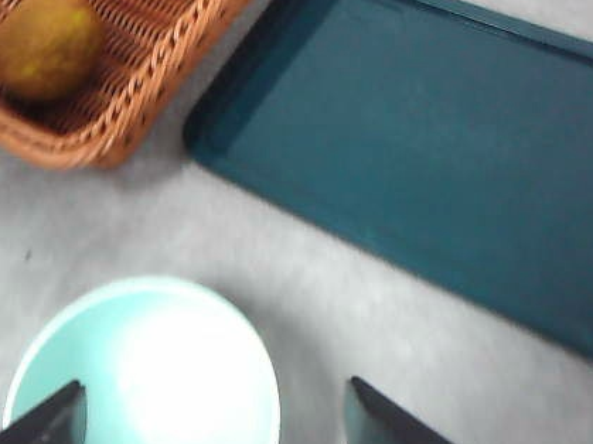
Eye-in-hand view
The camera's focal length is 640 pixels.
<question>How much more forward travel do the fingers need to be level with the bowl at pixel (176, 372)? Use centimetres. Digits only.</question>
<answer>17.6</answer>
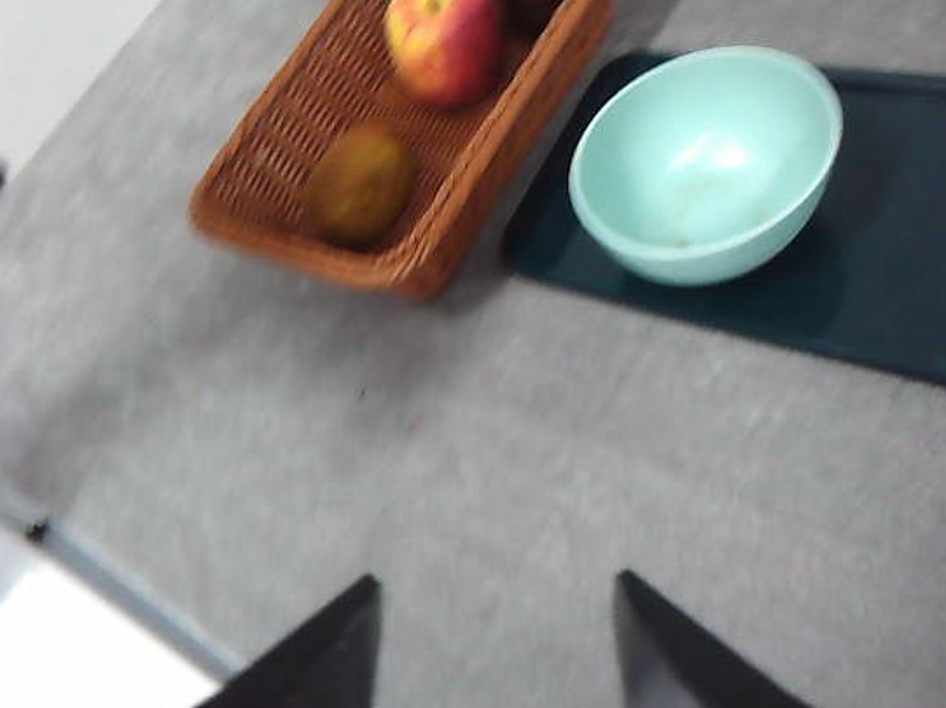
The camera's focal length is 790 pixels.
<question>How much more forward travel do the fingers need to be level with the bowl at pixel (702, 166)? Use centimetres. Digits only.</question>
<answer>33.3</answer>
